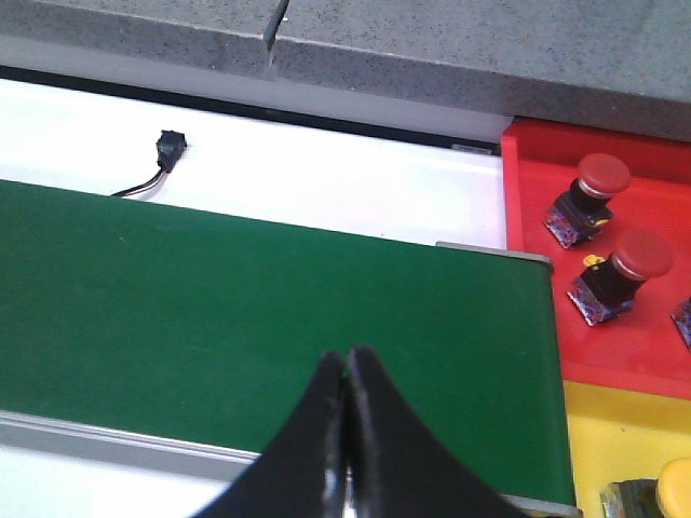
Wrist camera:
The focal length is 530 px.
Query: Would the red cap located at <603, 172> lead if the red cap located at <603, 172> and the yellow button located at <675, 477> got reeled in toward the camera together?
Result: No.
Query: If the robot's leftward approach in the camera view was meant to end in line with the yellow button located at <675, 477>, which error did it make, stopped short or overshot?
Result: Overshot.
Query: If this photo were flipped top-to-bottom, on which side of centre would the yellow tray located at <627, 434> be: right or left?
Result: Right.
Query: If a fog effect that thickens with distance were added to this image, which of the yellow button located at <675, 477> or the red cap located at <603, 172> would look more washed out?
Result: The red cap.
